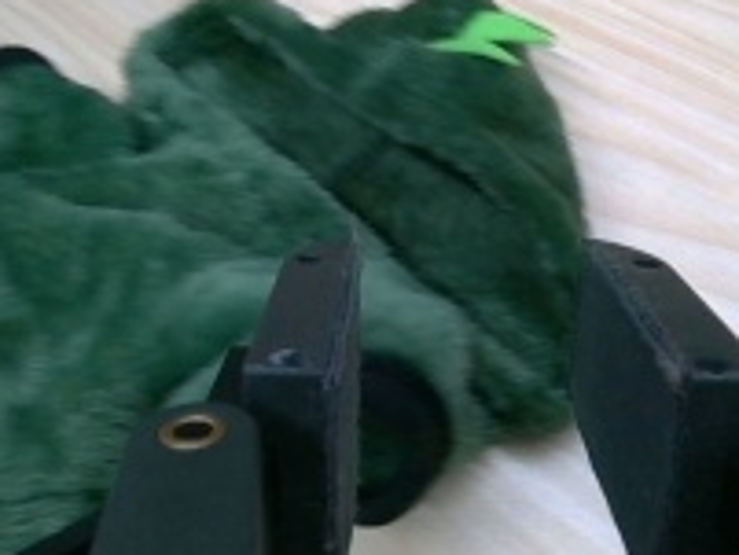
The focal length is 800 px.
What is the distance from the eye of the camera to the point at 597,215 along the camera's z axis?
0.677ft

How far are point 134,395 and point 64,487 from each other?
0.067ft

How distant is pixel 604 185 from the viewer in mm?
210

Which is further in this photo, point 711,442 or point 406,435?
point 406,435

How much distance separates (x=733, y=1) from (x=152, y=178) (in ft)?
0.58

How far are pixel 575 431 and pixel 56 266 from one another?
0.12 meters

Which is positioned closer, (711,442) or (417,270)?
(711,442)

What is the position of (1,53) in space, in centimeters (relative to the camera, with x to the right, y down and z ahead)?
(-9.6, -5.9, 20.9)

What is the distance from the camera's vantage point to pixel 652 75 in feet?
0.74

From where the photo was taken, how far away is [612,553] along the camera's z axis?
0.17 metres

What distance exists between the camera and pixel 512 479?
7.02 inches

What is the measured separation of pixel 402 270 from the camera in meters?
0.18

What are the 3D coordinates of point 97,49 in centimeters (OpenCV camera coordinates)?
(-8.9, -7.4, 25.9)

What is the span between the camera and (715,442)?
7.2 cm

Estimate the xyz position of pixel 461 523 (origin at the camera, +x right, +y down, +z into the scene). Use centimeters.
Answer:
(2.0, 5.3, 17.6)

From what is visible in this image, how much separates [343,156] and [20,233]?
2.96 inches

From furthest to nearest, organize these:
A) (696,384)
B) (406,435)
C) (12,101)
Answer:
(12,101), (406,435), (696,384)

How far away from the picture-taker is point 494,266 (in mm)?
178

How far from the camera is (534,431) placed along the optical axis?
0.594ft

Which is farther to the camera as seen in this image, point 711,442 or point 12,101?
point 12,101

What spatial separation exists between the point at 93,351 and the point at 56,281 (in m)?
0.02

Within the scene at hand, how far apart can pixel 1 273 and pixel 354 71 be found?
9.1 centimetres

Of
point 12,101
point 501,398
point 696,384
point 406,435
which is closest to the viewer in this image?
point 696,384
